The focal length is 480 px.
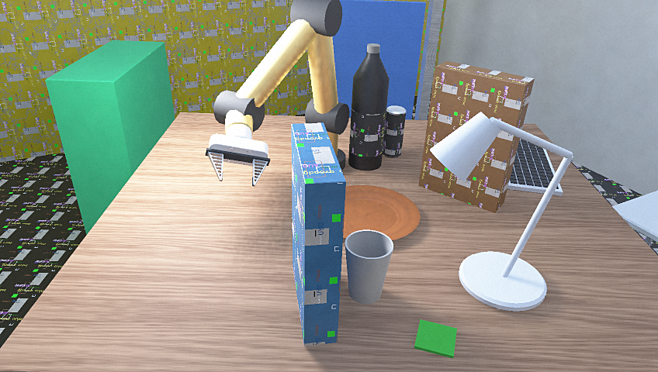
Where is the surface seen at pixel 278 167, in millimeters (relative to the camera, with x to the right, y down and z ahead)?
(-132, -49, 1254)

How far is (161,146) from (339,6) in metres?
0.64

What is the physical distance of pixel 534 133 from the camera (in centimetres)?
149.8

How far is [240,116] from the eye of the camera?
102.7 centimetres

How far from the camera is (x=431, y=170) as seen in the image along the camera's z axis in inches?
45.26

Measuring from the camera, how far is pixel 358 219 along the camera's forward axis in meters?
1.04

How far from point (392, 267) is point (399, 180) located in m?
0.35

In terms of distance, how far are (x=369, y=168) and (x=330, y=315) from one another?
0.59m

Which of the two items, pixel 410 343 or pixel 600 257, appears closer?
pixel 410 343

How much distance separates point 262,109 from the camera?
3.562ft

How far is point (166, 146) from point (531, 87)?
935mm

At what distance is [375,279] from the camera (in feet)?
2.60

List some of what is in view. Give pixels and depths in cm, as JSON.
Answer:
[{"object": "bottle", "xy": [368, 111], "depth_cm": 117.0}, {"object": "can", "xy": [393, 131], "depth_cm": 127.6}, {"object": "plate", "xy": [379, 211], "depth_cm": 107.4}, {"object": "box", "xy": [316, 231], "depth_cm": 64.0}]

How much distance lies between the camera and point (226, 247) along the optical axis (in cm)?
95.2

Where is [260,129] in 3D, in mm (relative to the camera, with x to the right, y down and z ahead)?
(-207, -170, 1460)

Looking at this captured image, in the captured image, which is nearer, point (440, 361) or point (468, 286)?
point (440, 361)

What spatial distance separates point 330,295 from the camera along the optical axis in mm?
700

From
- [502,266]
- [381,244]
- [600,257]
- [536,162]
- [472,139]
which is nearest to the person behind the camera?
[472,139]
